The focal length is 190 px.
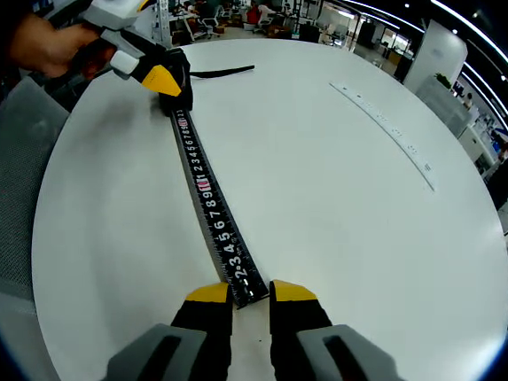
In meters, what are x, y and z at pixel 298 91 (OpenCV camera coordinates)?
(0.076, -0.170, 0.285)

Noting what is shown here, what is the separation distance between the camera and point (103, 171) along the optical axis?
0.17 metres

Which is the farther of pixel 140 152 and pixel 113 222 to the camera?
pixel 140 152

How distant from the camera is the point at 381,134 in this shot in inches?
9.87

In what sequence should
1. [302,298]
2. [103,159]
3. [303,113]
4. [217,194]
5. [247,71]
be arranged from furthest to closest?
[247,71] → [303,113] → [103,159] → [217,194] → [302,298]

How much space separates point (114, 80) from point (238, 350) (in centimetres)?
57.2

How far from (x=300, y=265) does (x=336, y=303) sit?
46mm

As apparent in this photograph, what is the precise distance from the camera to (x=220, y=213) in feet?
0.47

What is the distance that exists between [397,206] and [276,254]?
16.0 centimetres

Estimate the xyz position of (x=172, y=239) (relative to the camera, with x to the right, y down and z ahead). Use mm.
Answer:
(-65, 39, 137)

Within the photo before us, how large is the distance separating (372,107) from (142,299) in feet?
1.50

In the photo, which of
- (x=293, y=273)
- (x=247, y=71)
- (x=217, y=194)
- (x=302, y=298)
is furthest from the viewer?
(x=247, y=71)

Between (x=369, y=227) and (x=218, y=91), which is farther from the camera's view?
(x=218, y=91)

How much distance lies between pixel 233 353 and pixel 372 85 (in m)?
0.63

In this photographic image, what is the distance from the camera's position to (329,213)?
0.16 meters

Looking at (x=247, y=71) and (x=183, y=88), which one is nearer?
(x=183, y=88)

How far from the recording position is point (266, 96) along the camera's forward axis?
0.867 ft

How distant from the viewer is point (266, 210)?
0.521 feet

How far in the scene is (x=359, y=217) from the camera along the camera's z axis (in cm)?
16.2

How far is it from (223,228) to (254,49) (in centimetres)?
52.3

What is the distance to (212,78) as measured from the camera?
0.961 ft

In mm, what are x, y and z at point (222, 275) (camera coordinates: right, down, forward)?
(-23, 62, 126)

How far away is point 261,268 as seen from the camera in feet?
0.43
